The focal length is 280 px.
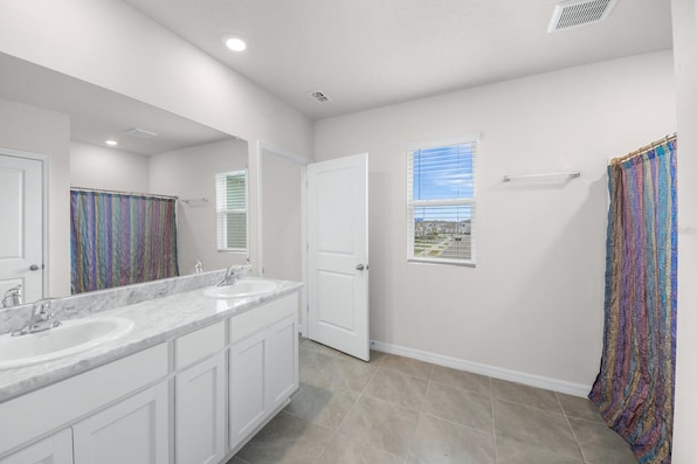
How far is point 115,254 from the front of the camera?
60.3 inches

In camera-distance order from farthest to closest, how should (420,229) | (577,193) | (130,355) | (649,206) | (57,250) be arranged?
(420,229) > (577,193) > (649,206) > (57,250) > (130,355)

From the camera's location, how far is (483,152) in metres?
2.51

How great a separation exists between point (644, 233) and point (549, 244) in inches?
24.6

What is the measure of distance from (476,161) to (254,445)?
2716 mm

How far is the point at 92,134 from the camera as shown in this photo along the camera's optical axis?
143 cm

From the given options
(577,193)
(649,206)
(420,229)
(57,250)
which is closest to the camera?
(57,250)

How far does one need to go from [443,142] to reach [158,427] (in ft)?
9.17

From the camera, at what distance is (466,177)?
2.63m

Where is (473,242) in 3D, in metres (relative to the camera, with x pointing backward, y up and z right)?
(-2.60, -0.10, 1.14)

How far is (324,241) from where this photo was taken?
301 cm

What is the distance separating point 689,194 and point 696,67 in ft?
1.21

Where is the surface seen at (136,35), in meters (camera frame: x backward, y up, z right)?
(-1.56, 1.12, -1.21)

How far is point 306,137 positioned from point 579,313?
9.83ft

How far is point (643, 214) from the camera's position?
5.64 feet

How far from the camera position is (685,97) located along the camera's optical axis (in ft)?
2.92

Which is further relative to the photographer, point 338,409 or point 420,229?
point 420,229

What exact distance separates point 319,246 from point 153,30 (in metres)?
2.14

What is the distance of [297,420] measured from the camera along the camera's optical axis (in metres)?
1.91

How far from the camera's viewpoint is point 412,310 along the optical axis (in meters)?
2.84

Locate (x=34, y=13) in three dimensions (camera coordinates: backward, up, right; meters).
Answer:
(-1.18, 0.96, -1.37)

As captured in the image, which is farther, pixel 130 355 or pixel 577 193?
pixel 577 193
